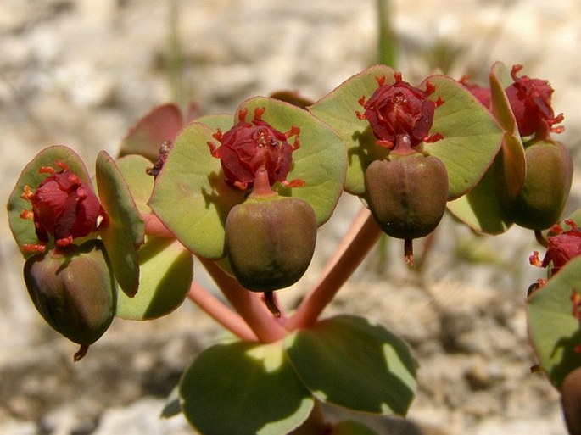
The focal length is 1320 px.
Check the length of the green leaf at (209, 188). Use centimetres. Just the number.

1.0

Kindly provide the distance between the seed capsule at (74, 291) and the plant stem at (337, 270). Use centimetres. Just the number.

1.9

